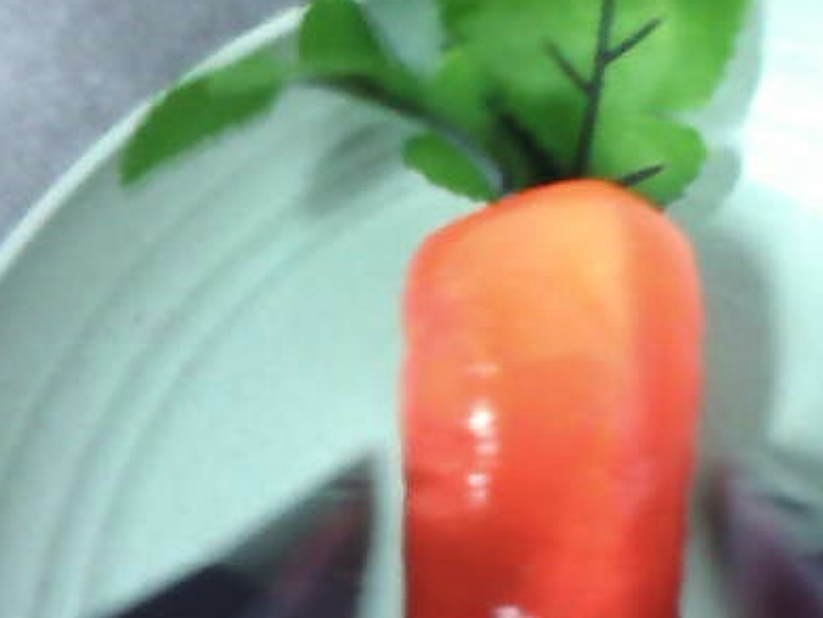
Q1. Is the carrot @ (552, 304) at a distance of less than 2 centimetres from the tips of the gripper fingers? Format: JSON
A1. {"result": false}

